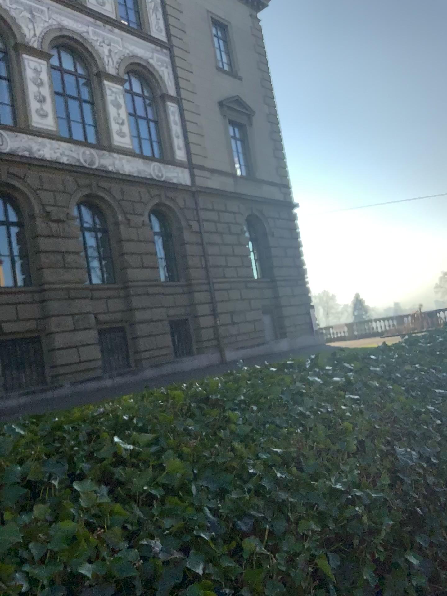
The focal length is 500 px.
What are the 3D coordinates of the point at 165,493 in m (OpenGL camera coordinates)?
(-0.14, -0.50, -1.23)

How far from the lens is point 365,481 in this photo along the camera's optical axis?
1.57 metres

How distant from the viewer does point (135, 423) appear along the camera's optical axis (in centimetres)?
150

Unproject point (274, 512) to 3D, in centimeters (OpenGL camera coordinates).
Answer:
(13, -54, -123)

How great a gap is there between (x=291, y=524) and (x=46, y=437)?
655 mm

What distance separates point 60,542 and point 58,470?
258 mm

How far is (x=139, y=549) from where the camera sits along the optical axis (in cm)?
97

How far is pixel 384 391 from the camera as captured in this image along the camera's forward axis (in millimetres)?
2262

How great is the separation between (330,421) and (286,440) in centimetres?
31

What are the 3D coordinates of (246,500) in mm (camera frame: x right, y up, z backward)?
(60, -511, -1221)

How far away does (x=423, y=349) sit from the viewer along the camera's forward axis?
3133mm

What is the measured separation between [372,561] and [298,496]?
1.10 ft

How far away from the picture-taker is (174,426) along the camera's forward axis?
148 cm

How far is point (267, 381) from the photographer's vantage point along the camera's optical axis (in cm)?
208

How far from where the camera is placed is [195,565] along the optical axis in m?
0.99

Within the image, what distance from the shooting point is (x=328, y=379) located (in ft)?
7.31
